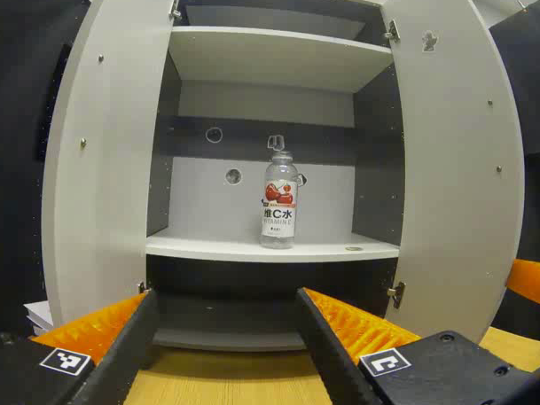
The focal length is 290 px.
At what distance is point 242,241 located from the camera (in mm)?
568

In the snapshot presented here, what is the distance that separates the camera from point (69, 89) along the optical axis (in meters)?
0.153

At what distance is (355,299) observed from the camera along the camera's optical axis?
61.5cm

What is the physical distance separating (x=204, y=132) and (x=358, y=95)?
409 mm

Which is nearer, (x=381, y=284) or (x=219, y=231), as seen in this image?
(x=381, y=284)

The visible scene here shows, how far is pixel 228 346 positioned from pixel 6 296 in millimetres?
774

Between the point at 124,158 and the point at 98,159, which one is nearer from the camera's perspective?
the point at 98,159

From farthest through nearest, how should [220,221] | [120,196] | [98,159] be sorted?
[220,221]
[120,196]
[98,159]

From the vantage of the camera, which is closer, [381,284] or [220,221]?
[381,284]

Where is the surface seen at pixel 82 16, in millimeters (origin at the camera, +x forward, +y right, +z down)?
(797, -820, -939)

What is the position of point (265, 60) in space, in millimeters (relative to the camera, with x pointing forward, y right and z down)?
(524, -1, -333)

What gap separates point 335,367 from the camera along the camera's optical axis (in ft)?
0.295

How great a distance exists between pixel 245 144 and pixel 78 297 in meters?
0.548

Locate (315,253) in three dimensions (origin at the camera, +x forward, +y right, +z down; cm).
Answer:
(45.7, 7.5, 9.5)

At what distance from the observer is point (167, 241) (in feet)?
1.502

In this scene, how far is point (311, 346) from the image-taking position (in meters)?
0.122

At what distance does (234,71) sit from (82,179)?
510 millimetres

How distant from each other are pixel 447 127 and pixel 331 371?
0.397 meters

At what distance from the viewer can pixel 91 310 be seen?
0.210 metres

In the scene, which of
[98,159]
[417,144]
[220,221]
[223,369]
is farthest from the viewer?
[220,221]

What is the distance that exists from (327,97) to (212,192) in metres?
0.408

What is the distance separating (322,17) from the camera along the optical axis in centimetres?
52.5

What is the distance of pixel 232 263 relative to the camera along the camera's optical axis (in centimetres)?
67.0
